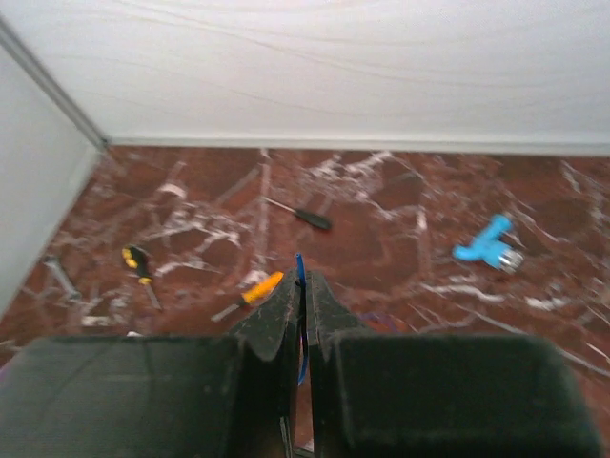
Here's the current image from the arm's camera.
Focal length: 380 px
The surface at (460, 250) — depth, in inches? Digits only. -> 22.2
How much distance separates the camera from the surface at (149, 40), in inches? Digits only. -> 25.3
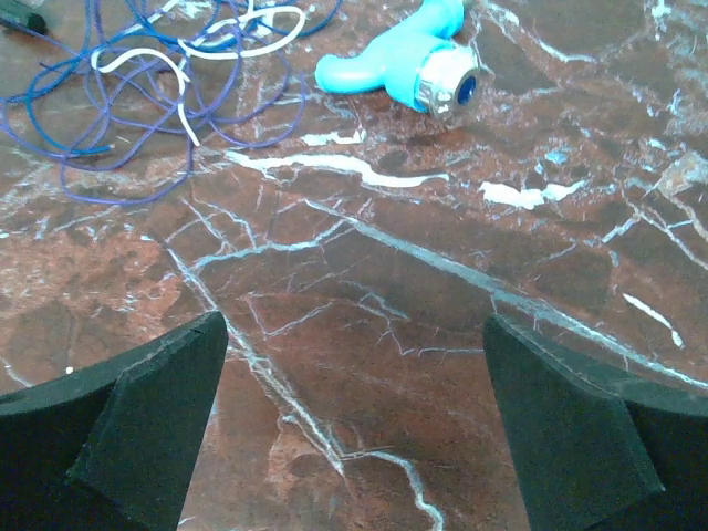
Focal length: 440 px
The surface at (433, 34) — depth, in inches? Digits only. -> 10.2
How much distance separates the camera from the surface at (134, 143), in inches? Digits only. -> 10.0
